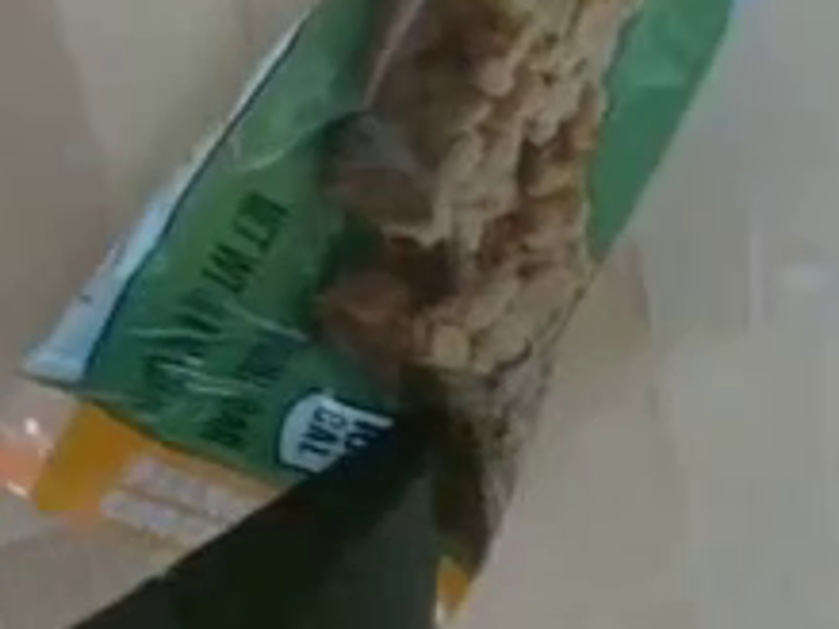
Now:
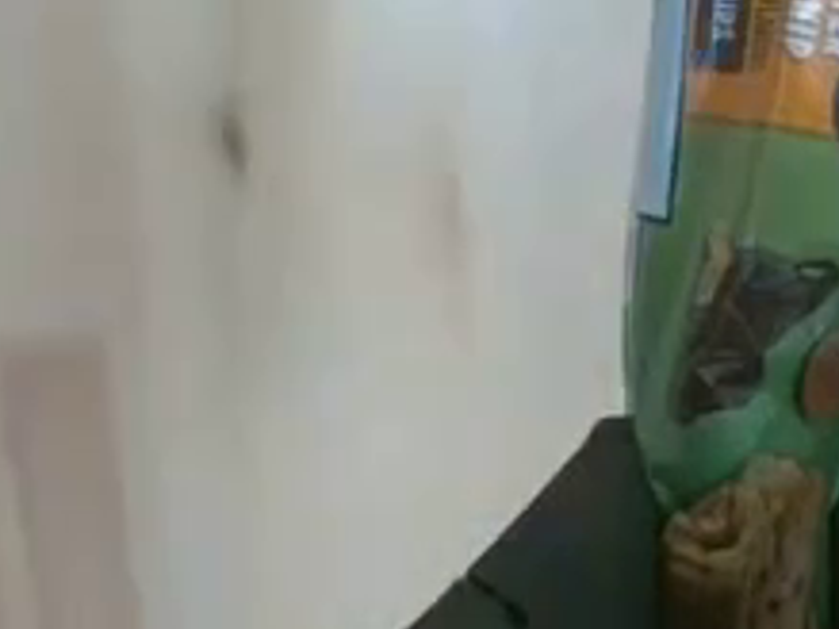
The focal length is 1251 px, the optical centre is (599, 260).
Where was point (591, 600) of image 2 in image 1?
on the gripper
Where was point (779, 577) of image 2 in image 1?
on the gripper
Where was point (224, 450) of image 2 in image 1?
out of view
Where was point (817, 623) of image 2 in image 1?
on the gripper
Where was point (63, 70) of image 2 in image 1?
out of view
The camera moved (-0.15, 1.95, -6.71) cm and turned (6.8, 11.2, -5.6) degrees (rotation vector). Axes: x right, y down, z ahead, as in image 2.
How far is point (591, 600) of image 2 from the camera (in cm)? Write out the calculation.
Match in image 1: it moves with the camera, so can't triangulate
Estimated depth ≈ 7.2 cm
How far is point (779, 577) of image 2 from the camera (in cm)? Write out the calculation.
Match in image 1: it moves with the camera, so can't triangulate
Estimated depth ≈ 8.4 cm
